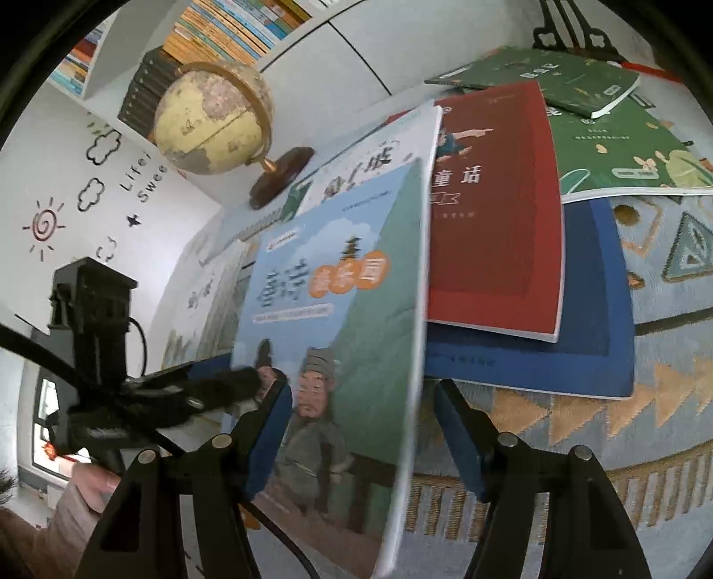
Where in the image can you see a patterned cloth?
(645,422)

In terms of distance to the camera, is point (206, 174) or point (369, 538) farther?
point (206, 174)

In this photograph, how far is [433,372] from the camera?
4.75 inches

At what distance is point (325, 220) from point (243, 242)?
8.01 inches

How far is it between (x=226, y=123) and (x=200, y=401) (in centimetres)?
32.8

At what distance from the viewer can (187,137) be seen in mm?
242

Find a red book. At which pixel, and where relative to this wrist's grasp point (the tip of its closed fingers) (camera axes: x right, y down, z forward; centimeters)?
(495,222), offset (6.4, -8.1, -1.3)

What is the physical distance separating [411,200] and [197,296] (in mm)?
326

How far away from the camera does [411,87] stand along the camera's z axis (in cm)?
31.7

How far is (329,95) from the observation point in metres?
0.351

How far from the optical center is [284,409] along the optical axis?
4.01 inches

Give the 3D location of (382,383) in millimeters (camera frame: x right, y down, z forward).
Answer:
(10, 30, 119)

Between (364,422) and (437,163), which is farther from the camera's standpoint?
(437,163)

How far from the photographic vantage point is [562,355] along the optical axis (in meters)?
0.088

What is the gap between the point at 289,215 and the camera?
29.9cm

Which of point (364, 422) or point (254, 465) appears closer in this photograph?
point (254, 465)

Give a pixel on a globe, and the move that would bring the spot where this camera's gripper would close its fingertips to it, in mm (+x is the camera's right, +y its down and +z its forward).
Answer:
[214, 124], offset (-183, -275, 115)

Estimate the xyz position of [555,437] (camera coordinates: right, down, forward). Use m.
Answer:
(0.079, 0.049, 0.083)

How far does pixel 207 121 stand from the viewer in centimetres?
23.7

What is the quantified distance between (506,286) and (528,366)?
3.5cm
